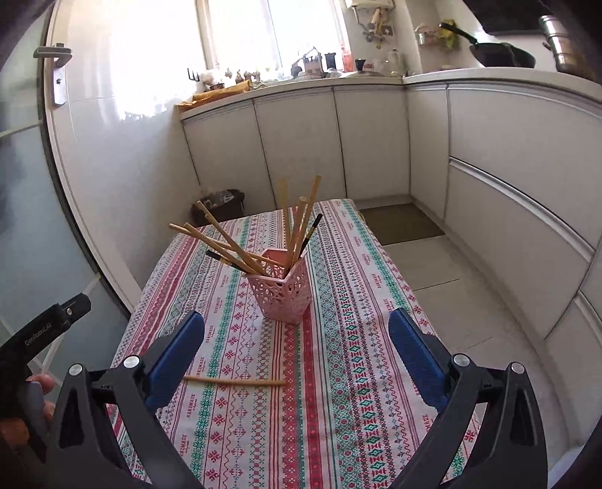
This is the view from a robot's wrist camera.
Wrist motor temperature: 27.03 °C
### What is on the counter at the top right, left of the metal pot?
It is a black frying pan.

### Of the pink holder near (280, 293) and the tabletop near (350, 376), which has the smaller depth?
the tabletop

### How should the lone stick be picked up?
Grip it gently around its middle.

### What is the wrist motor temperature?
27.03 °C

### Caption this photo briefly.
Gripper approaching sticks on a kitchen table

